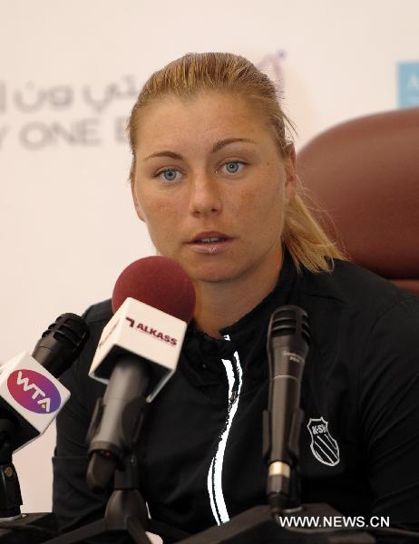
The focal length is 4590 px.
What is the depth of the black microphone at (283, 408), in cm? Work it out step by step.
Edge pixels: (290, 305), (279, 512)
Physical span parallel to the image plane ≈ 16.0 cm
Span in the image = √((290 − 279)² + (512 − 305)²) = 207 px
Depth = focal length × physical span ÷ span in the image = 4590 × 16.0 ÷ 207 = 354.8 cm
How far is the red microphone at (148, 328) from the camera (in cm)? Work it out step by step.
Edge pixels: (147, 257), (107, 385)
Physical span parallel to the image plane ≈ 10.4 cm
Span in the image = √((147 − 107)² + (385 − 257)²) = 134 px
Depth = focal length × physical span ÷ span in the image = 4590 × 10.4 ÷ 134 = 356.2 cm
